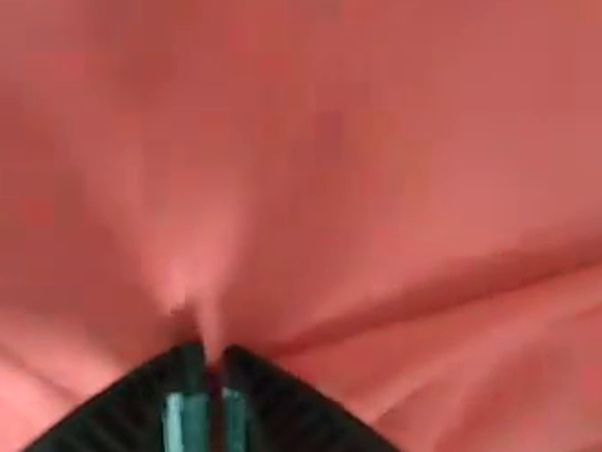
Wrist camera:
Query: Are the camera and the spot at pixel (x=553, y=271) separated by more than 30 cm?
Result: No
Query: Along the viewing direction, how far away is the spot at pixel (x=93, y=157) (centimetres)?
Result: 10.3
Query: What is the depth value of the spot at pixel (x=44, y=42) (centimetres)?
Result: 9.9
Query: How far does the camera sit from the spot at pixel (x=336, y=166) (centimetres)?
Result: 11.1
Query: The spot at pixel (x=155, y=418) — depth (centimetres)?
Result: 11.0
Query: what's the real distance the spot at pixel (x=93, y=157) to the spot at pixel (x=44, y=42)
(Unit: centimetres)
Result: 1.5
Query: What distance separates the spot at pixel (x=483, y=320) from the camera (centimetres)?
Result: 12.8
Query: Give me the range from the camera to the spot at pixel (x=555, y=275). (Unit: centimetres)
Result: 12.7
